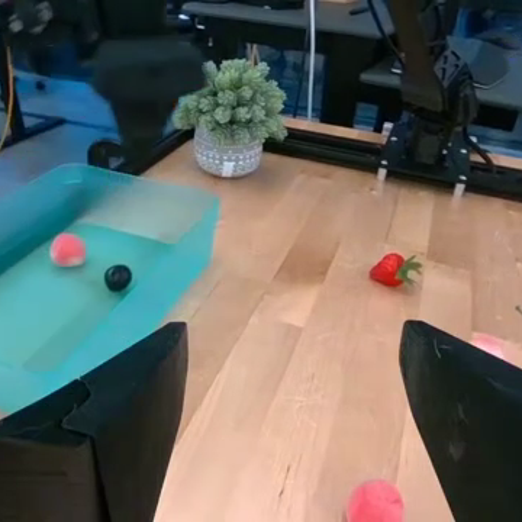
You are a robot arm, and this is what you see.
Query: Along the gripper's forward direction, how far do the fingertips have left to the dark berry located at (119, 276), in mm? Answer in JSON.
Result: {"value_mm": 302}
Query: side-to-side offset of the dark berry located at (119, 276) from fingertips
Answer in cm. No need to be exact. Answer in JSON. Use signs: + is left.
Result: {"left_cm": 13}
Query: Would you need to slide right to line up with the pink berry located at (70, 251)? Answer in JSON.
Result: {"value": false}
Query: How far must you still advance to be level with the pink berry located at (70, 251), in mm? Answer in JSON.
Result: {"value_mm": 333}
